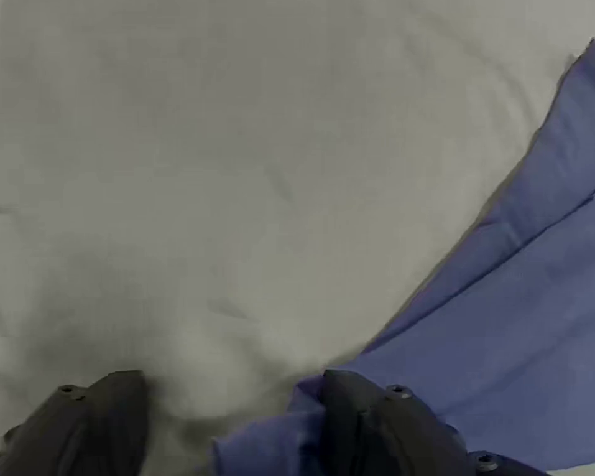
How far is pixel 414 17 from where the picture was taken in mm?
204

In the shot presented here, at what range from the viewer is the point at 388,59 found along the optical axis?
182mm

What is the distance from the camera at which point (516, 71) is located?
0.211 metres

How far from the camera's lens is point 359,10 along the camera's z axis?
0.194 metres

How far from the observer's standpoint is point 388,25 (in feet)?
0.635

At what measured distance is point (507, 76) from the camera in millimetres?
205

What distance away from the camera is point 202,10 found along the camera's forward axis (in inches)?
6.69

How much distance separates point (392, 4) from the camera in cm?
20.4
